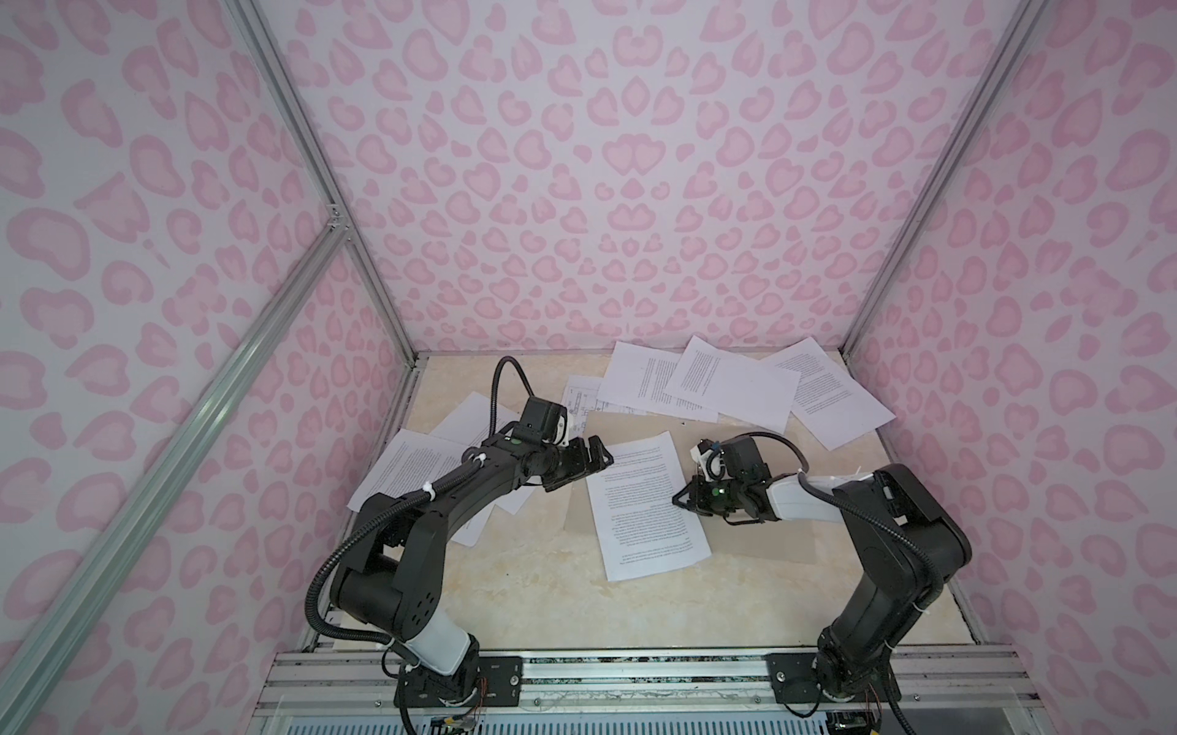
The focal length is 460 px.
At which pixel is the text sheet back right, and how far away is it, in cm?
(830, 399), 112.5 cm
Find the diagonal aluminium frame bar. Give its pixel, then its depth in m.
(309, 262), 0.842 m
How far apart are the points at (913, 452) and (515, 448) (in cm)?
89.7
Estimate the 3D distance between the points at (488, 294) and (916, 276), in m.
0.981
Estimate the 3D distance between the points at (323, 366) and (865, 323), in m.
1.266
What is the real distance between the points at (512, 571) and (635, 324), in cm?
66.6
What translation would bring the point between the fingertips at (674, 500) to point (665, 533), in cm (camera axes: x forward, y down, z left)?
-4.4, 5.6, 2.4
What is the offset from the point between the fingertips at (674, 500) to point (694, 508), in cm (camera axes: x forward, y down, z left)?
-10.7, -1.1, -2.1
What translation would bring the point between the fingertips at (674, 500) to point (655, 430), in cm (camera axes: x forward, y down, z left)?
10.7, -13.5, 2.7
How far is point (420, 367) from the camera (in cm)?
124.7
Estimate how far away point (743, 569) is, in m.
0.867
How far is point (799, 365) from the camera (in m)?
1.193
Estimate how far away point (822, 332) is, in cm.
123.4
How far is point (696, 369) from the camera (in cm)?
118.9
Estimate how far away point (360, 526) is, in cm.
47.2
